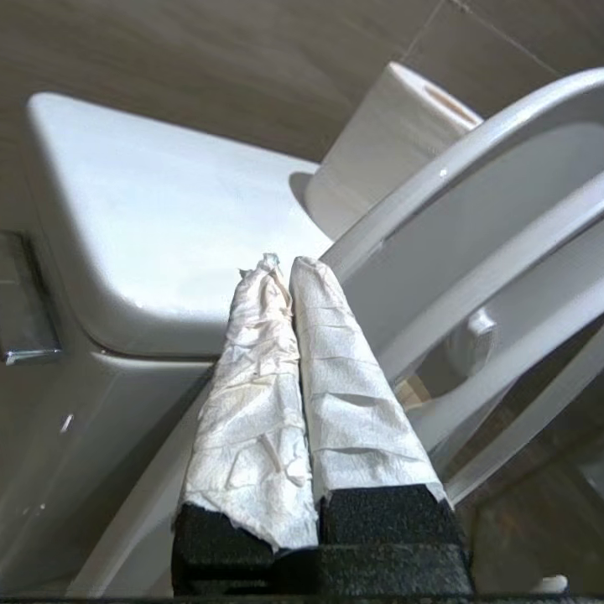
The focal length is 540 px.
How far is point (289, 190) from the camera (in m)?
0.378
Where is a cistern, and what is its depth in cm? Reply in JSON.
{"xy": [150, 218], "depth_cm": 26.9}
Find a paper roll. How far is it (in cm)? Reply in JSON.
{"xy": [385, 142], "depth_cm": 31.8}
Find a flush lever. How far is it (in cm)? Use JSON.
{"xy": [2, 294], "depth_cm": 24.6}
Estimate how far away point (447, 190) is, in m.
0.219
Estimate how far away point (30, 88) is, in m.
0.393
